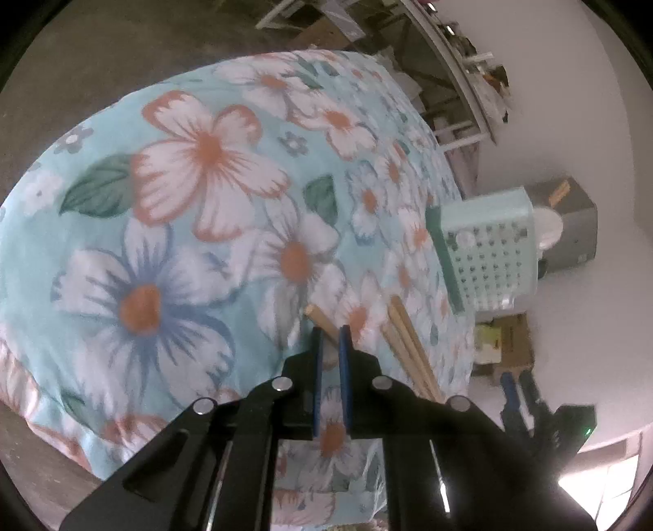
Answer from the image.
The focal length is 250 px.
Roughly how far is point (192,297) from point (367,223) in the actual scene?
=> approx 120 mm
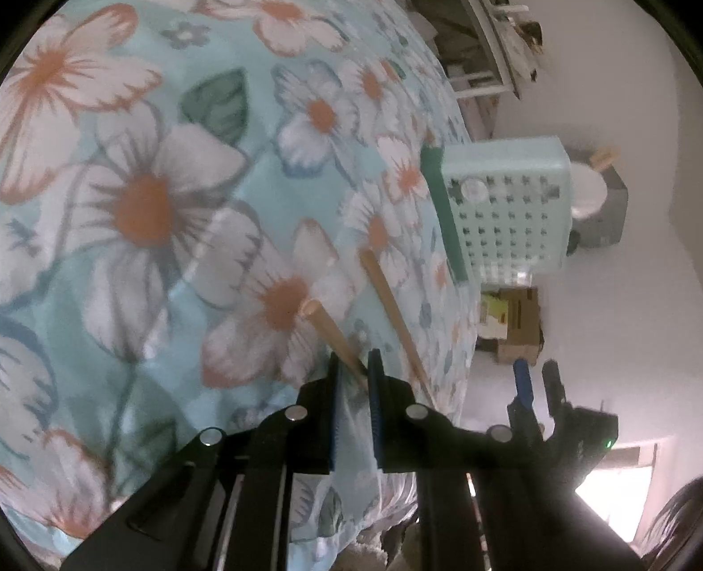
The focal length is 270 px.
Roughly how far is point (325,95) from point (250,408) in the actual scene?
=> approx 132 mm
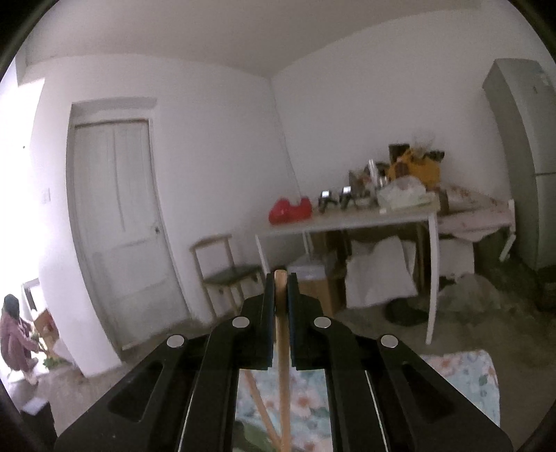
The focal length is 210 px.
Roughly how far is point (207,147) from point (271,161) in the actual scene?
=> approx 802 mm
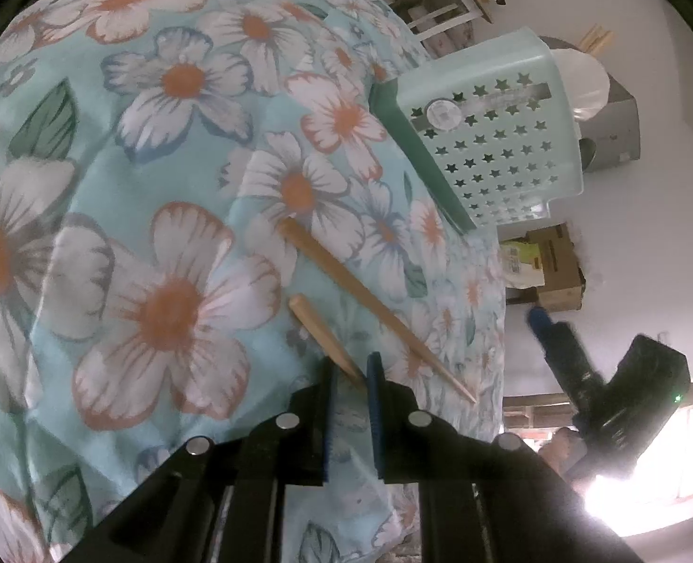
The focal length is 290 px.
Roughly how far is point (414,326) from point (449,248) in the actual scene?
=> approx 99 mm
